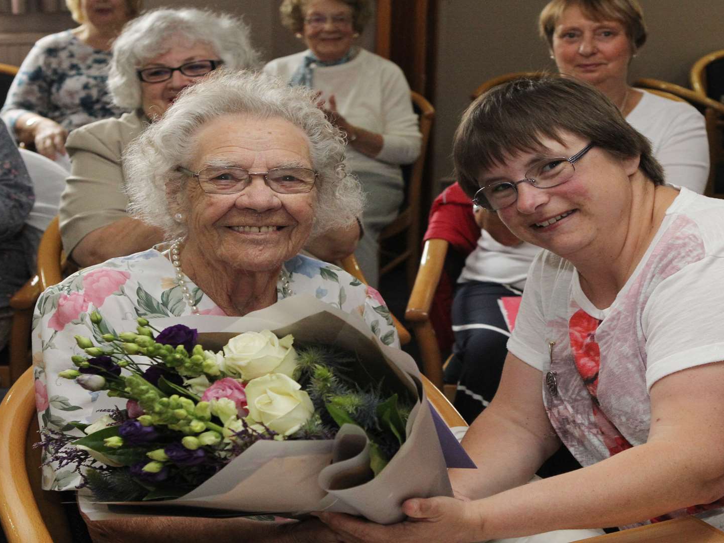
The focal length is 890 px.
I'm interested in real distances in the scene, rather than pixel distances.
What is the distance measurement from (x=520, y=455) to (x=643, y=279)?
0.37 metres

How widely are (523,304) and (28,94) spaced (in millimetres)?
2320

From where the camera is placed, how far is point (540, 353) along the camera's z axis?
57.1 inches

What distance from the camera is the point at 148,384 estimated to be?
884 mm

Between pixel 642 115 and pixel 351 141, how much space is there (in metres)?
1.15

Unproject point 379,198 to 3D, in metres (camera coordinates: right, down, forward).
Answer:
(0.07, -0.28, 3.43)

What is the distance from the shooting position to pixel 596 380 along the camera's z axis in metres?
1.32

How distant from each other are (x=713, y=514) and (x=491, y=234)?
4.35 ft

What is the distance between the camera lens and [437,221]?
2.52 m

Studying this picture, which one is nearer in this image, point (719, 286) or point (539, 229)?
point (719, 286)

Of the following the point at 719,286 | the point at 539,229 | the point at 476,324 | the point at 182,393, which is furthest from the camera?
the point at 476,324

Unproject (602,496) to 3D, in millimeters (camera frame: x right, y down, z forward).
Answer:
(285, 267, 1049)

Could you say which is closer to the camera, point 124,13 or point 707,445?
point 707,445

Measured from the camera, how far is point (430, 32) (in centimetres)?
439

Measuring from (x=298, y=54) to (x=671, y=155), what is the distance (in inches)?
67.2

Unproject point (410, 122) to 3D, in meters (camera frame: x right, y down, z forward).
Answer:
(0.19, -0.59, 3.53)

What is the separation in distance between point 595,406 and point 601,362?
3.7 inches

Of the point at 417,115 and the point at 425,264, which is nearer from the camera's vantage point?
the point at 425,264

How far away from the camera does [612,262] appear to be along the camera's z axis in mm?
1288

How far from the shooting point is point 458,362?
2.37 metres

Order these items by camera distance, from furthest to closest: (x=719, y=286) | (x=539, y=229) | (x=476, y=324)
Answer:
(x=476, y=324)
(x=539, y=229)
(x=719, y=286)

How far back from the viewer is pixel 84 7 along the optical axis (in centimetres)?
325

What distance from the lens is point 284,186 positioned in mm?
1437
